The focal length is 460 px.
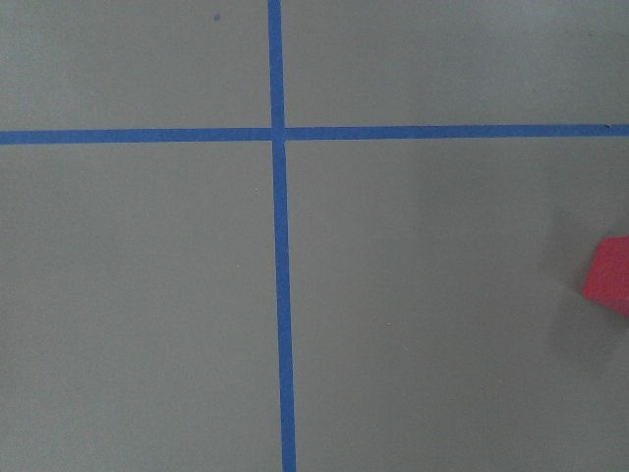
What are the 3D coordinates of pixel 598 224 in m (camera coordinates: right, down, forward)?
(0.230, -0.011, 0.369)

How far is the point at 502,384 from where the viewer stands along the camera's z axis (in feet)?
1.169

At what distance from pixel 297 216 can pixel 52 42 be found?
0.744 ft

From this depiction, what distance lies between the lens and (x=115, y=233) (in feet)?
1.114

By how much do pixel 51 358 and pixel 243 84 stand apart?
0.249 meters

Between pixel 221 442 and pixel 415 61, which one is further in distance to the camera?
pixel 415 61

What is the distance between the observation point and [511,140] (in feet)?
1.203

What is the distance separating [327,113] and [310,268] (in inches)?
4.80

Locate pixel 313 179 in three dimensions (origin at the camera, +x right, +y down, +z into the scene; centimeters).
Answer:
(-0.1, -4.5, 35.3)

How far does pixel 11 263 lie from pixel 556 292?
41.7 centimetres

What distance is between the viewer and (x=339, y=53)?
0.360 m

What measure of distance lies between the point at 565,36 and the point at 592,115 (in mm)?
69

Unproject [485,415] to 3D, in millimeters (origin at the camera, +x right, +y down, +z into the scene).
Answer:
(132, 138, 354)

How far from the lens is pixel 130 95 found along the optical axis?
34.6 centimetres

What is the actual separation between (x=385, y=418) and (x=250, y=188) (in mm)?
204

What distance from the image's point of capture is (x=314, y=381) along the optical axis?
0.346m

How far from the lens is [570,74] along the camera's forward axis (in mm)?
374

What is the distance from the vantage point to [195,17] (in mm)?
352

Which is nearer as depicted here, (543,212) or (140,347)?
(140,347)

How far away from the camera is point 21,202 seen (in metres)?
0.336

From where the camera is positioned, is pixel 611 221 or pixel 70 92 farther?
pixel 611 221
